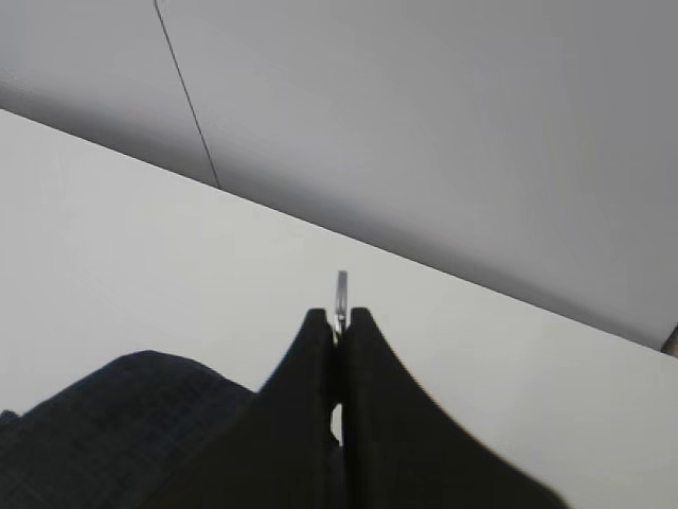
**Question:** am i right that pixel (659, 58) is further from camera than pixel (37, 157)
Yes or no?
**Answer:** no

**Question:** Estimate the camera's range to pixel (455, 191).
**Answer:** 36.1 cm

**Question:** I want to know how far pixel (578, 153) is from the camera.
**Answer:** 29.2 cm

